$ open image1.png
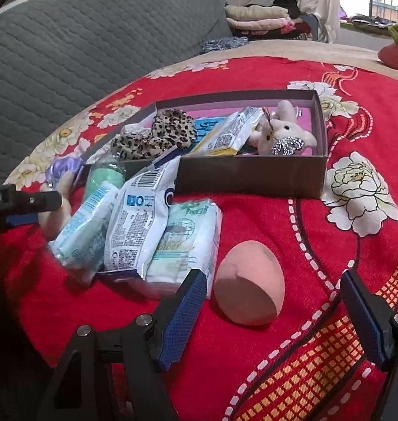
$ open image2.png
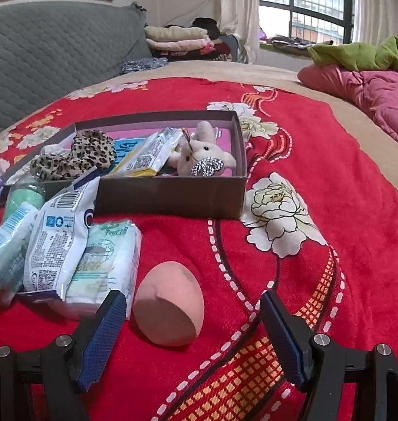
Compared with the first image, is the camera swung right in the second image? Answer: yes
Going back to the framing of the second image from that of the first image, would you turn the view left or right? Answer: right
